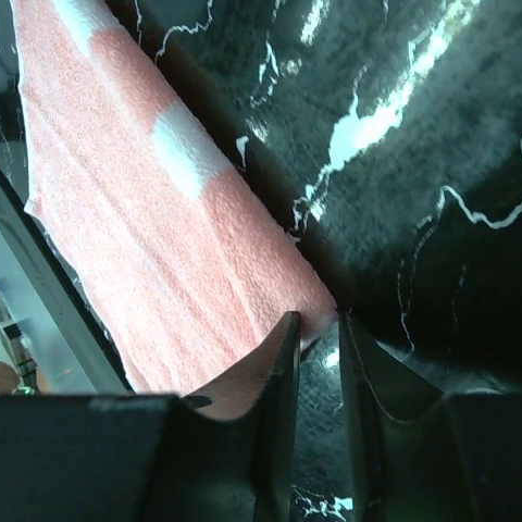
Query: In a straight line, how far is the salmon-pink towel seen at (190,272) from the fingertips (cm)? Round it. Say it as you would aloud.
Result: eight centimetres
